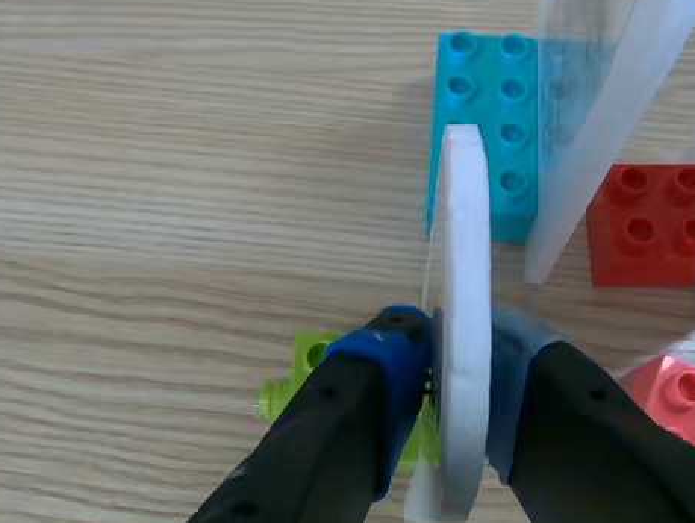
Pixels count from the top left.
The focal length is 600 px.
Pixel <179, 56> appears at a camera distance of 21.6 cm.
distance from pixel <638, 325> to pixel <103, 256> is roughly 16.3 cm
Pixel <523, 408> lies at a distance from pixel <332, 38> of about 14.8 cm.
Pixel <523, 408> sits 12.7 cm from the camera.
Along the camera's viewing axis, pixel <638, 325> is 17.0 cm out.
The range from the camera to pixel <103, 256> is 18.9 cm.
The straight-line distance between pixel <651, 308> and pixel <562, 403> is 8.1 cm.
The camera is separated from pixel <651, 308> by 17.2 cm.
